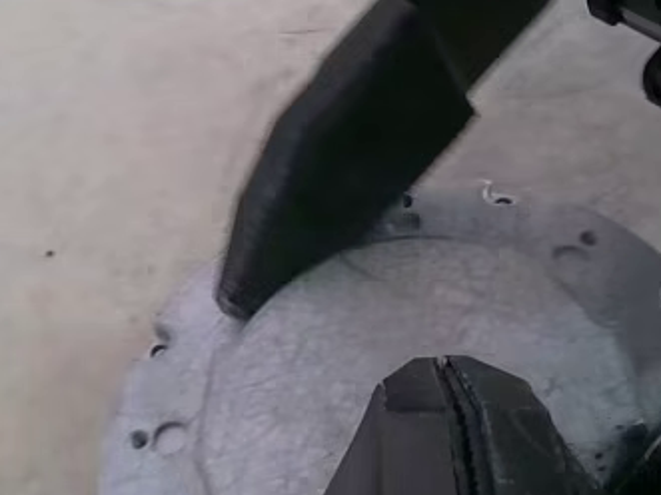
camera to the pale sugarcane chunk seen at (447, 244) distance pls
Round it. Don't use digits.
pale sugarcane chunk not visible
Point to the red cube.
no red cube in view
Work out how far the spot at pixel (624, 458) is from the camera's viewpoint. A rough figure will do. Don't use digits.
one hundred millimetres
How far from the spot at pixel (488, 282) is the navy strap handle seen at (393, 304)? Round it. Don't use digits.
no navy strap handle in this image
